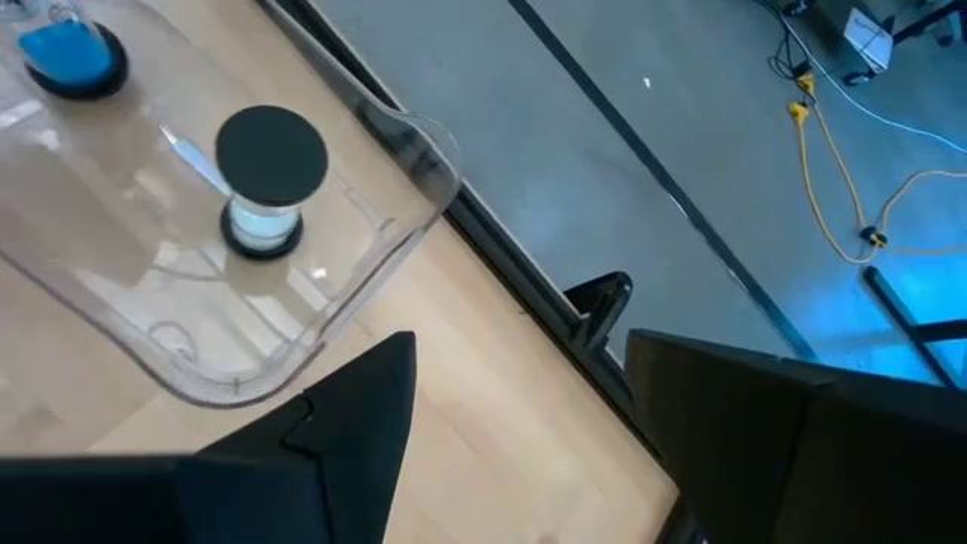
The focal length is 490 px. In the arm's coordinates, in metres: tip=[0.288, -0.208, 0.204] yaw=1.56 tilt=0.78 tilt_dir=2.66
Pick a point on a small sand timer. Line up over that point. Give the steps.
Small sand timer: at (269, 148)
Spot straight below the gripper: (350, 402)
Offset right in the picture ≈ -0.063 m
Offset up in the picture ≈ 0.101 m
Picture right, in the arm's axes = (cos(yaw), sin(yaw)) = (cos(1.56), sin(1.56)) = (0.011, 1.000)
Picture up, in the arm's axes = (-sin(yaw), cos(yaw)) = (-1.000, 0.011)
Move = offset right · picture right + offset up · picture up = -0.063 · (0.011, 1.000) + 0.101 · (-1.000, 0.011) = (-0.102, -0.062) m
New position = tip + move = (0.288, -0.208) + (-0.102, -0.062) = (0.186, -0.270) m
Length of the move = √((-0.102)² + (-0.062)²) = 0.119 m
Lined up before the move (within 0.02 m)? 0.119 ≥ 0.02, so no
